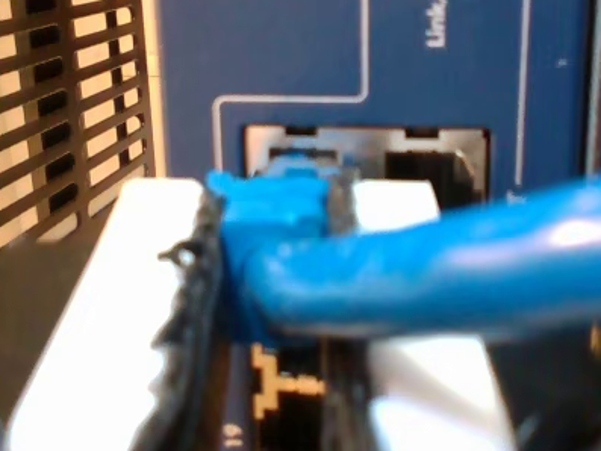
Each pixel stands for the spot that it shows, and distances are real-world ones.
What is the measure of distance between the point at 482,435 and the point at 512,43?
0.138 ft

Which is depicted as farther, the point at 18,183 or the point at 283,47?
the point at 18,183

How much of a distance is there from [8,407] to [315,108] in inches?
1.76

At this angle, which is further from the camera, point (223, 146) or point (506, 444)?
point (223, 146)

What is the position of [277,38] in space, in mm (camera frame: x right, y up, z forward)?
(-2, 20, 96)

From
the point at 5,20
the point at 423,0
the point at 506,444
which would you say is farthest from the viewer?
the point at 5,20

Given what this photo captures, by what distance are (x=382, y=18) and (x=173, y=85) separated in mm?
24

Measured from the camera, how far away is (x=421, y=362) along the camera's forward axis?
0.251ft

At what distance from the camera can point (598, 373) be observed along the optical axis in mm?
76

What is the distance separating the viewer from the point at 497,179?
9.7 centimetres

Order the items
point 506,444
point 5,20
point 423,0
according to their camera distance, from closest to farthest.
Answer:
point 506,444 → point 423,0 → point 5,20

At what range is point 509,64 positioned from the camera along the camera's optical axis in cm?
9.3

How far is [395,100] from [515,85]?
0.01 meters

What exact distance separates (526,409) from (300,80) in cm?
4.3

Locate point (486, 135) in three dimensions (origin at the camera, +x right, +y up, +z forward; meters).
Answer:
(0.019, 0.009, 0.096)

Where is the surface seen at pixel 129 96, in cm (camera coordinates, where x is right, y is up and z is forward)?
(-9.1, 6.9, 48.8)

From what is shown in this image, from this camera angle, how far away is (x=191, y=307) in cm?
8.3

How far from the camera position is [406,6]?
0.09 meters

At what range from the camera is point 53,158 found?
0.41m

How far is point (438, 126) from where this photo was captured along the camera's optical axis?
9.6 centimetres

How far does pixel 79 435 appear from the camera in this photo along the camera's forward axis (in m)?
0.07

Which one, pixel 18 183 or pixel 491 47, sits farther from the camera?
pixel 18 183

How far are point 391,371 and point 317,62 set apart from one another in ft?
0.12
